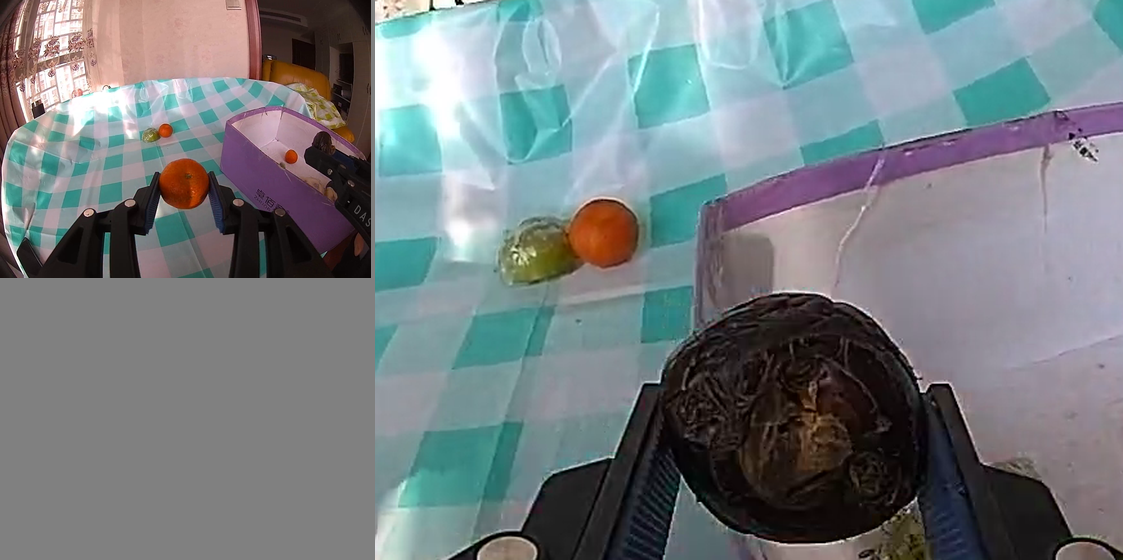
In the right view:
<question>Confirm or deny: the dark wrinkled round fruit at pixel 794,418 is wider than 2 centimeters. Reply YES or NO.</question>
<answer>YES</answer>
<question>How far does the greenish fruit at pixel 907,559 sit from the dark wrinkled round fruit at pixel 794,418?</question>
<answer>15.4 centimeters</answer>
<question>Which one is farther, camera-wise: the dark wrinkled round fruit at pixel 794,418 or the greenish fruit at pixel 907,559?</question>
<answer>the greenish fruit</answer>
